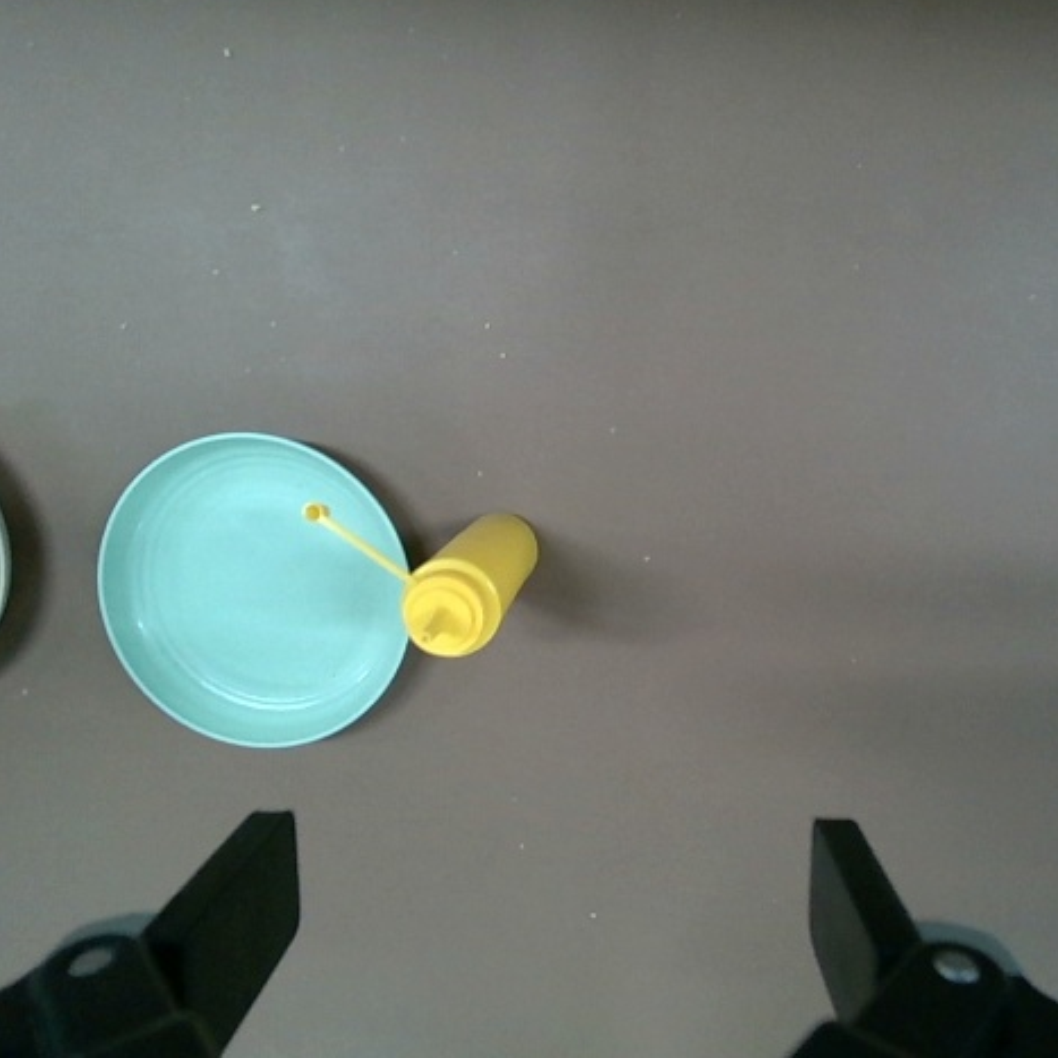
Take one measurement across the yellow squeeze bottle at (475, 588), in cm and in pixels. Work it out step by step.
Real span ~ 4.3 cm
Edge pixels: (439, 552), (503, 616)
Span in pixels = sqrt((503 - 439)**2 + (616 - 552)**2) = 91 px
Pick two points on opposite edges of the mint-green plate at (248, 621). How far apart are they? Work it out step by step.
Real span ~ 19.8 cm
Edge pixels: (247, 433), (256, 745)
Span in pixels = sqrt((256 - 247)**2 + (745 - 433)**2) = 312 px
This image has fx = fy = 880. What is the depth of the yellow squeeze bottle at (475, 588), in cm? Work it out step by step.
Distance from the camera = focal length * real span / span in pixels = 880 * 4.3 / 91 = 41.6 cm
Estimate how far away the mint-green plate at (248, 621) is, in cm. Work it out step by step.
Distance from the camera = focal length * real span / span in pixels = 880 * 19.8 / 312 = 55.8 cm
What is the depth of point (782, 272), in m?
0.510
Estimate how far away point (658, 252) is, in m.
0.513
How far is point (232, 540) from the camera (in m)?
0.552
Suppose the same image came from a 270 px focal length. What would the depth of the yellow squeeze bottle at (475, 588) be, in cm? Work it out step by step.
Distance from the camera = focal length * real span / span in pixels = 270 * 4.3 / 91 = 12.8 cm
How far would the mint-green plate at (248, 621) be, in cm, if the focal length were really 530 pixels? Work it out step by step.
Distance from the camera = focal length * real span / span in pixels = 530 * 19.8 / 312 = 33.6 cm
